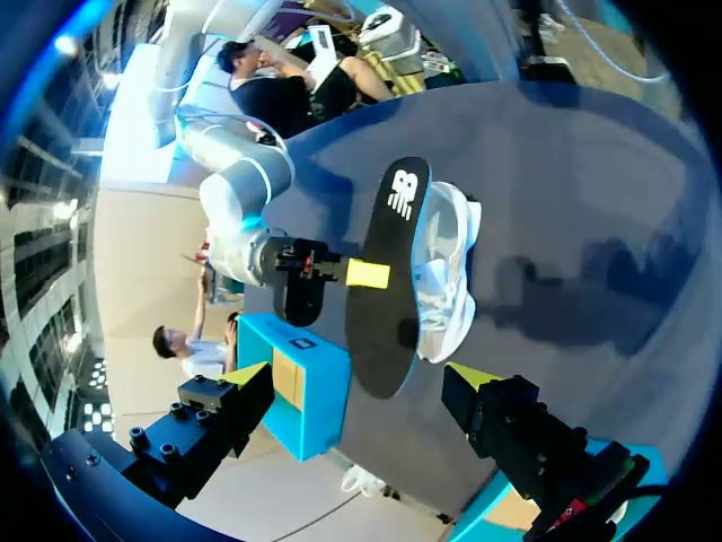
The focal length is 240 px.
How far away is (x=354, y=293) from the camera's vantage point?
26.0cm

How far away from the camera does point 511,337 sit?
32.1 centimetres

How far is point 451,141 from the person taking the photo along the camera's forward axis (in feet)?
1.286

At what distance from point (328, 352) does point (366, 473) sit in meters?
1.374

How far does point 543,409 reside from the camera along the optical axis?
5.2 centimetres

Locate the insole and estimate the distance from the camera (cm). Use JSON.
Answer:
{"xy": [381, 333], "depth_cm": 23.5}

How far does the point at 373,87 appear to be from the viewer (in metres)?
1.036

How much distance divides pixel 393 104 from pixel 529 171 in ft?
1.221

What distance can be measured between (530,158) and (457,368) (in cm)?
40.2

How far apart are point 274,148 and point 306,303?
297 millimetres

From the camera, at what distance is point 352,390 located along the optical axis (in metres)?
0.540

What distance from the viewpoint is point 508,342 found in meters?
0.323

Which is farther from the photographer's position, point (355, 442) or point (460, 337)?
point (355, 442)

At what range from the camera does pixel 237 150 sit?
0.355 meters

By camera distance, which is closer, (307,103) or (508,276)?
(508,276)

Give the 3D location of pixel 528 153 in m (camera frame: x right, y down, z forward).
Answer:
(0.293, -0.213, 0.294)

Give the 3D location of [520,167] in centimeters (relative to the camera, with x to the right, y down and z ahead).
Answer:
(27.6, -18.6, 30.8)

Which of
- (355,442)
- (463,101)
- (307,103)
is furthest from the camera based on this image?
(307,103)
